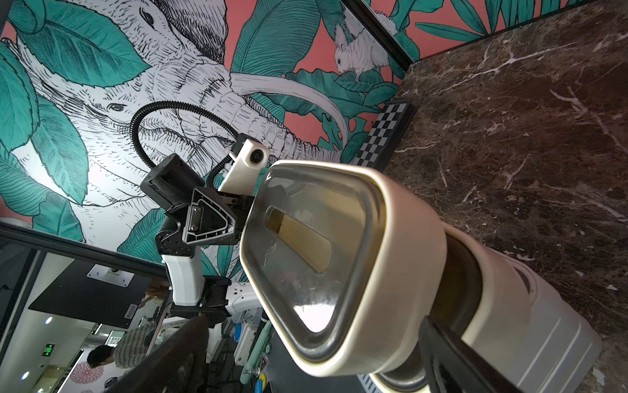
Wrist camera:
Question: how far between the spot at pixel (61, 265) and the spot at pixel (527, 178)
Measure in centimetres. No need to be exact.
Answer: 122 centimetres.

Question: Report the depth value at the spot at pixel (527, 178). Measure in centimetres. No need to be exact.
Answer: 39 centimetres.

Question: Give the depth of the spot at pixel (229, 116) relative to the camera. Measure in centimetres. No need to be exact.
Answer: 68 centimetres.

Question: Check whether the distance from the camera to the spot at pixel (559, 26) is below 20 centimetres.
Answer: No.

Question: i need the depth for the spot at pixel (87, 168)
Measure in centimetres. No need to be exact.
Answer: 59 centimetres.

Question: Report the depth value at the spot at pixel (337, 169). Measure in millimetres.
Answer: 141 millimetres.

